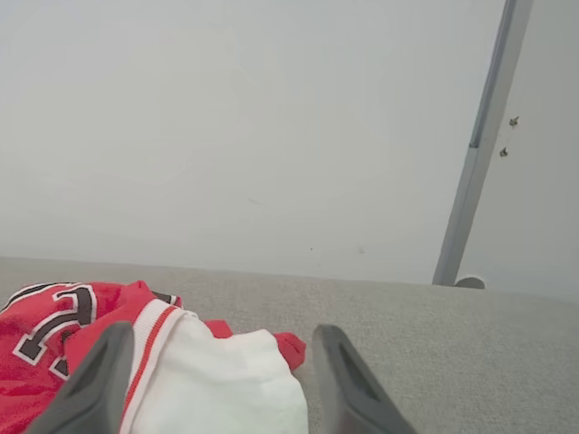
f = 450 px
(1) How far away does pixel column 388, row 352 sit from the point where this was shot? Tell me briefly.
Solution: About 0.329 metres from the camera.
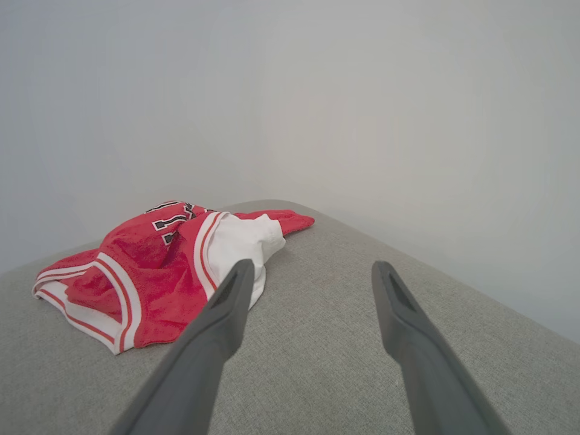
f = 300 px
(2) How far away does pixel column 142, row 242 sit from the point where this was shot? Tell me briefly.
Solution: About 0.328 metres from the camera.
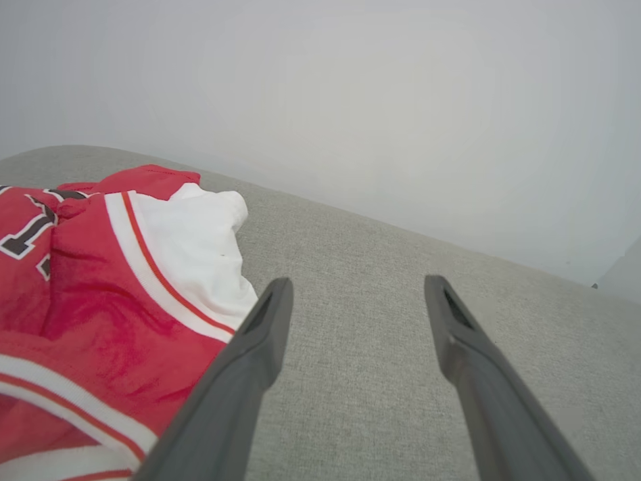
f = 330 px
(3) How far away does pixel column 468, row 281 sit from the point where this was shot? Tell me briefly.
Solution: About 0.366 metres from the camera.
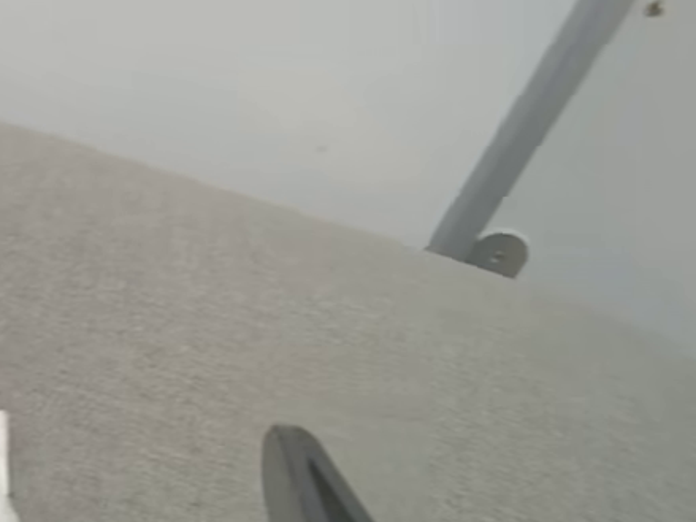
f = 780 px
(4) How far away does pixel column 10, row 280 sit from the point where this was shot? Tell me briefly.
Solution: About 0.279 metres from the camera.
